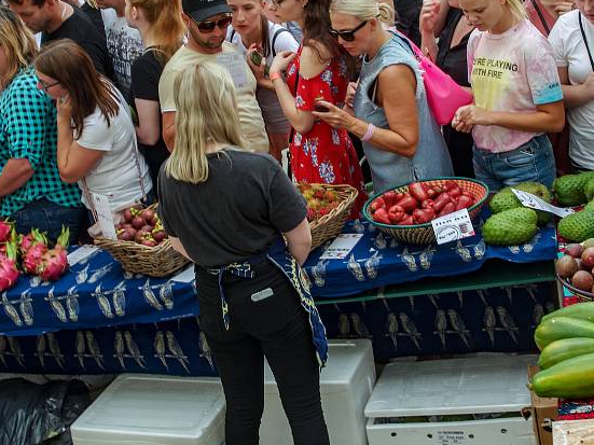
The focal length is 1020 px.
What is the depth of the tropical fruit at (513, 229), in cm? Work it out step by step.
Endpoints: (481, 233), (538, 220)
True span ≈ 21.9 cm
Apparent span = √((538 - 481)² + (233 - 220)²) = 58 px
Distance from the camera = focal length × true span / apparent span = 1020 × 21.9 / 58 = 385.1 cm
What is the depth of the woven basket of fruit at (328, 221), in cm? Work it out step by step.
Endpoints: (312, 184), (312, 251)
True span ≈ 27.7 cm
Apparent span = 251 - 184 = 67 px
Distance from the camera = focal length × true span / apparent span = 1020 × 27.7 / 67 = 421.7 cm
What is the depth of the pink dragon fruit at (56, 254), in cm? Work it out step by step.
Endpoints: (69, 232), (37, 276)
True span ≈ 23.9 cm
Apparent span = √((69 - 37)² + (276 - 232)²) = 54 px
Distance from the camera = focal length × true span / apparent span = 1020 × 23.9 / 54 = 451.4 cm
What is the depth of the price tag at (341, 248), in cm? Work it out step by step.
Endpoints: (319, 258), (363, 234)
True span ≈ 20.3 cm
Apparent span = √((363 - 319)² + (258 - 234)²) = 50 px
Distance from the camera = focal length × true span / apparent span = 1020 × 20.3 / 50 = 414.1 cm
